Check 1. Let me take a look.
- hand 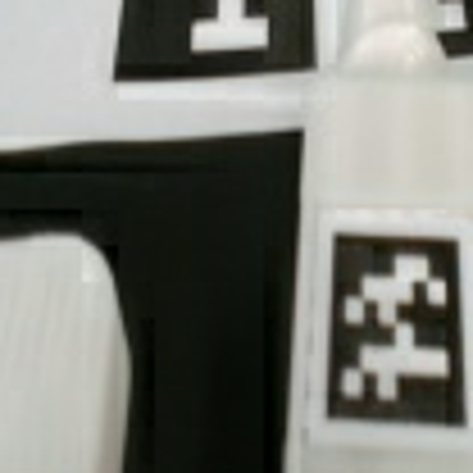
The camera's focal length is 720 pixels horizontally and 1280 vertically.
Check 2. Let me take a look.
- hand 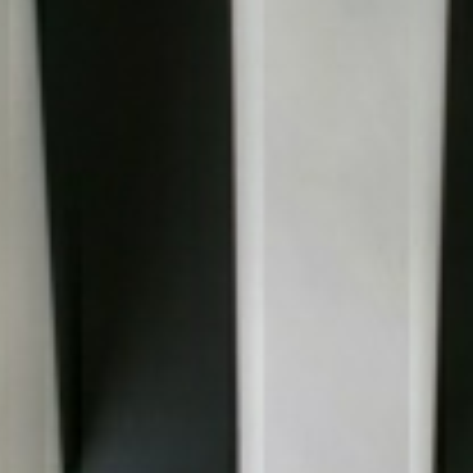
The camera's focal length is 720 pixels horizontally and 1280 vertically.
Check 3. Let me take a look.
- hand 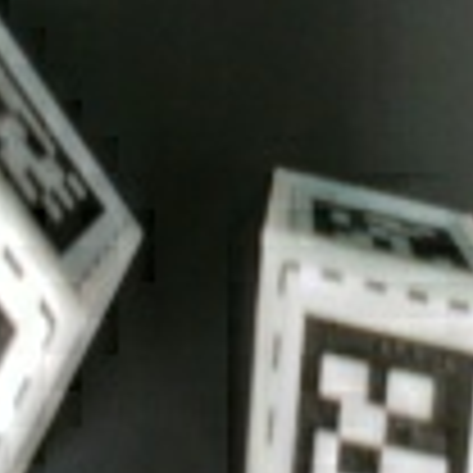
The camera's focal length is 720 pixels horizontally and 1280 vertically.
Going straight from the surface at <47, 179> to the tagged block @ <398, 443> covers 4.6 cm.
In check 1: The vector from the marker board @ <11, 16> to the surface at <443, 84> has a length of 11.4 cm.
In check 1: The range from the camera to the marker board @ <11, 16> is 18.8 cm.
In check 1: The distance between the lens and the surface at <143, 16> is 18.4 cm.
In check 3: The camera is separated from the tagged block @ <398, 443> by 7.8 cm.
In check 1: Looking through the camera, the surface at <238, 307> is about 14.6 cm away.
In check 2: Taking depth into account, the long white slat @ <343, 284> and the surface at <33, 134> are 6.2 cm apart.
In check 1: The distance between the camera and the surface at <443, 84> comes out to 12.2 cm.
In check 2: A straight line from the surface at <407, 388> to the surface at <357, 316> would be 1.0 cm long.
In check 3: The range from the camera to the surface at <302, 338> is 7.7 cm.
